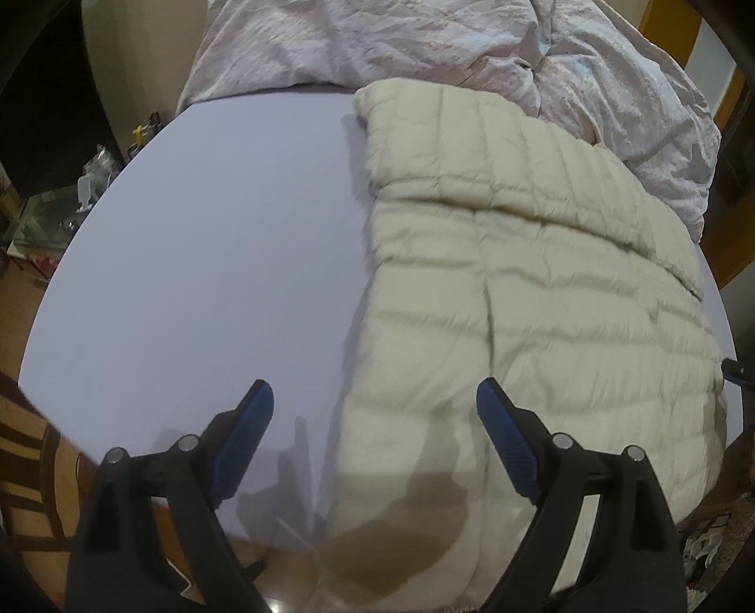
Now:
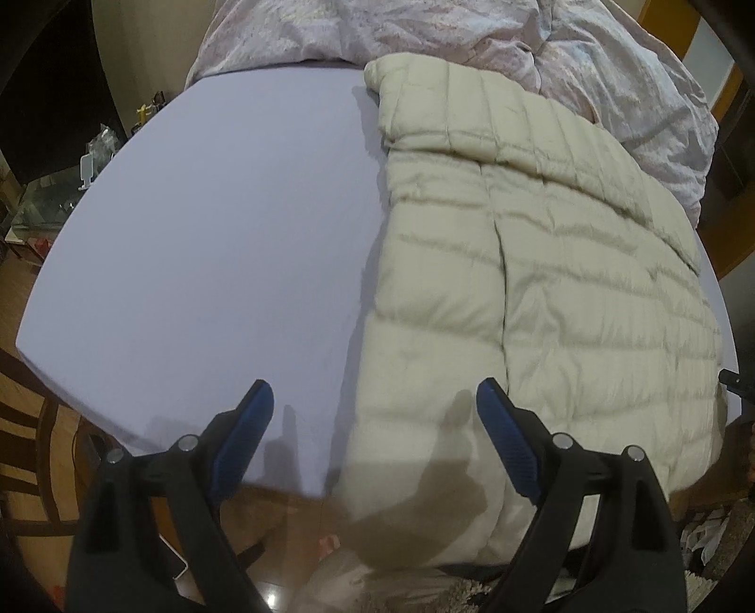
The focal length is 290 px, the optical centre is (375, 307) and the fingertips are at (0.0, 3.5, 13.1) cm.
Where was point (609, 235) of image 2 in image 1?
[609, 280]
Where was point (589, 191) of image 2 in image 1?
[590, 229]
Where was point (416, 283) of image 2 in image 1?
[396, 366]
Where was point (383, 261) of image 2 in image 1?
[362, 339]
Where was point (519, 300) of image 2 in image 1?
[505, 373]
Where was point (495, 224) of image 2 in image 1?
[486, 285]
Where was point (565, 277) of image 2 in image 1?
[557, 342]
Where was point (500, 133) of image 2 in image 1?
[496, 172]
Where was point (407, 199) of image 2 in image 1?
[392, 261]
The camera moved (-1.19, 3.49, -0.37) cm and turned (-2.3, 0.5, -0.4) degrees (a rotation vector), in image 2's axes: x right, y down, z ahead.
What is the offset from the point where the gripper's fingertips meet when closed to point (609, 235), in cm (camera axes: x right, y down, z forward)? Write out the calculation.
Match in image 1: (609, 280)
Lens distortion: too large to triangulate
Depth ~ 18.7 cm
Right of the camera ~ 20.5 cm
Down from the camera ~ -6.3 cm
Offset = (right, down, depth) - fingertips = (20.5, -6.3, 18.7) - (0.0, 3.5, 13.1) = (20.5, -9.8, 5.6) cm
Would closing now pinch that exact spot? no
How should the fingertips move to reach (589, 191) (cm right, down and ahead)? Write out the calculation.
Match in image 1: (590, 229)
Lens distortion: too large to triangulate
Depth ~ 21.0 cm
Right of the camera ~ 20.9 cm
Down from the camera ~ -11.4 cm
Offset = (right, down, depth) - fingertips = (20.9, -11.4, 21.0) - (0.0, 3.5, 13.1) = (20.9, -14.9, 7.9) cm
Would closing now pinch that exact spot? no
